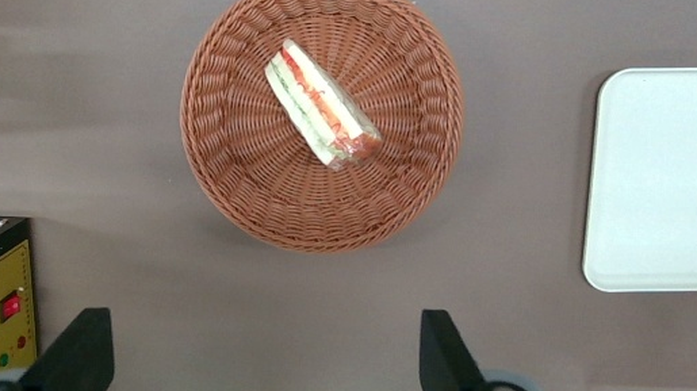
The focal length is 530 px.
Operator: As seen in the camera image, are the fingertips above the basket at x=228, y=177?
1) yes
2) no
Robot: 2
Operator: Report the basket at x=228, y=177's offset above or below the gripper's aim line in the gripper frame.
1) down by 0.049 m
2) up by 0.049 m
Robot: 1
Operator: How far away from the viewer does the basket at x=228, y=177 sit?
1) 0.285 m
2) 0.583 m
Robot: 2
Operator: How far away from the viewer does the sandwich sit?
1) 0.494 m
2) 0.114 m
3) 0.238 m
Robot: 1
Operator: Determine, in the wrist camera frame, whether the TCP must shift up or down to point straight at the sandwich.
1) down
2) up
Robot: 2
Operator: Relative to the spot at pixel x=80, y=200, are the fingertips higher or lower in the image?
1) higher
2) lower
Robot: 2
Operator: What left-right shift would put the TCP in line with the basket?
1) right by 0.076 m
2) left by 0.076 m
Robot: 2
